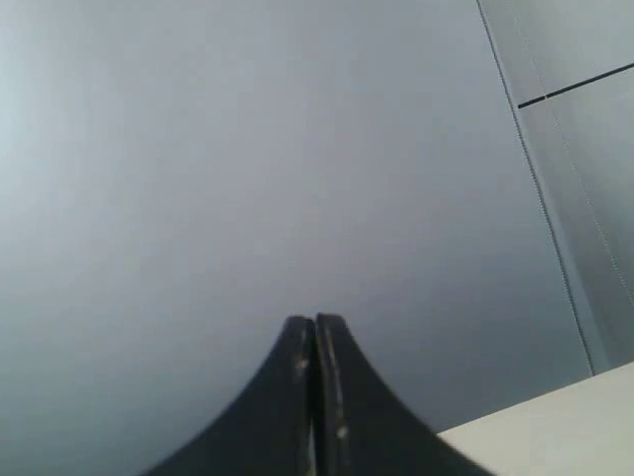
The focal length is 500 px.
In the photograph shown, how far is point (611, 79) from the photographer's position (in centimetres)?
85.8

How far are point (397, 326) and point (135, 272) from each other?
479 mm

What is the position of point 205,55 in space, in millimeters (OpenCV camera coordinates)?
(-194, -318, 863)

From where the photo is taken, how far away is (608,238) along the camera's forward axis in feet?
3.115

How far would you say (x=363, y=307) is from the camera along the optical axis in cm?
92.9

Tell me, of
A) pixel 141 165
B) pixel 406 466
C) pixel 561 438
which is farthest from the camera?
pixel 141 165

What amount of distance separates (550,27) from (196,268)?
0.772m

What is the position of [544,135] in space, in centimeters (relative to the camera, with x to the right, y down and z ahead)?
(43.5, -19.7, 95.9)

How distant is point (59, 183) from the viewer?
0.843 meters

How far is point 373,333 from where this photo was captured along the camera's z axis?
935 millimetres

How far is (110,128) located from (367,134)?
1.474 ft

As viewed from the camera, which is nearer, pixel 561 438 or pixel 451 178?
pixel 561 438

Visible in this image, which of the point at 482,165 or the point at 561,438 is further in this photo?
the point at 482,165

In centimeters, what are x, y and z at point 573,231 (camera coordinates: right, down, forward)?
(49.7, -1.2, 97.7)

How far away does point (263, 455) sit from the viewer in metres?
0.065

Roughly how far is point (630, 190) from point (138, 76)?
2.879 ft

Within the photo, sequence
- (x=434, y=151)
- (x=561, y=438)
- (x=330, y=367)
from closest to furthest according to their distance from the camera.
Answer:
(x=330, y=367)
(x=561, y=438)
(x=434, y=151)

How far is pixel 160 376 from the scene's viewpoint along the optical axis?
88.0 cm

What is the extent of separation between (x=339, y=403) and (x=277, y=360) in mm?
16

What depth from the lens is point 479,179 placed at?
94.9cm

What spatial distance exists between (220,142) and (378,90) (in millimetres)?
304

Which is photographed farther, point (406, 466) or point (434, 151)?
point (434, 151)

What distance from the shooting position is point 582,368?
3.243ft
